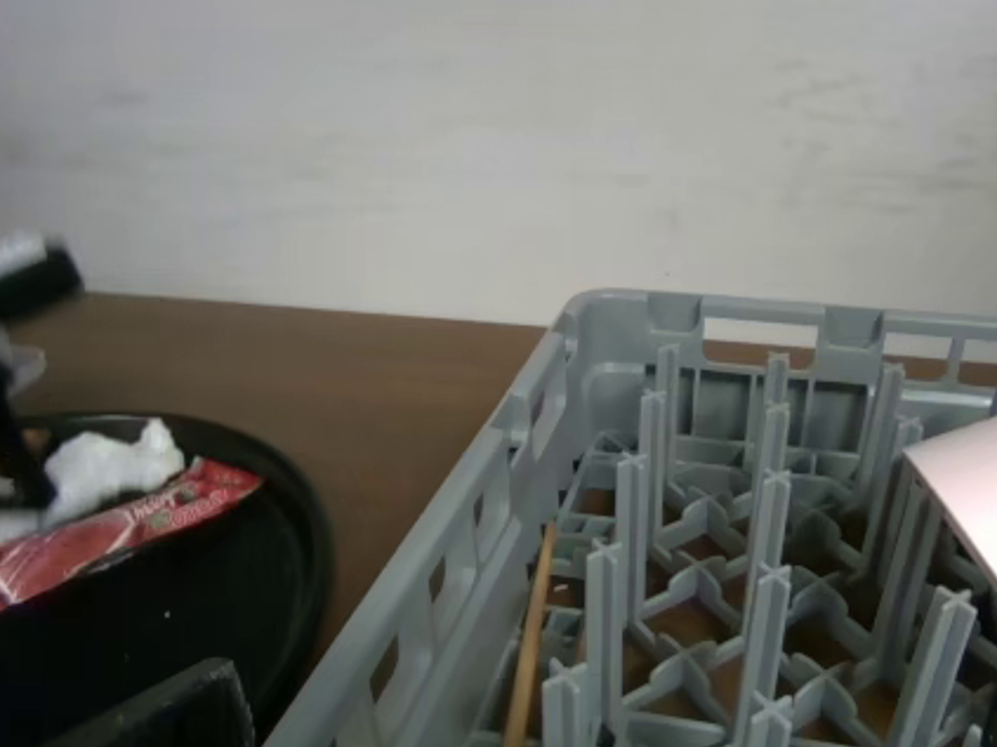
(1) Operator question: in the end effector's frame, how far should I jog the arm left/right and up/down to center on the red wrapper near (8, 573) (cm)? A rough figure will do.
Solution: Left: 28 cm, down: 14 cm.
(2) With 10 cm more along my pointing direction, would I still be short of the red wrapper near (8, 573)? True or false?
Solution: True.
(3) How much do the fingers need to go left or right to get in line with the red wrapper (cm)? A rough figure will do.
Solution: Left: 28 cm.
